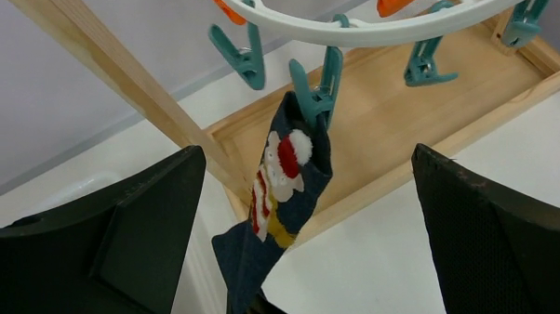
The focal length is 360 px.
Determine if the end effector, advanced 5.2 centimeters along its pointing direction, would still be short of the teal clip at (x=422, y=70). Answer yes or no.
yes

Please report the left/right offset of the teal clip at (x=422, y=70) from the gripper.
0.073 meters right

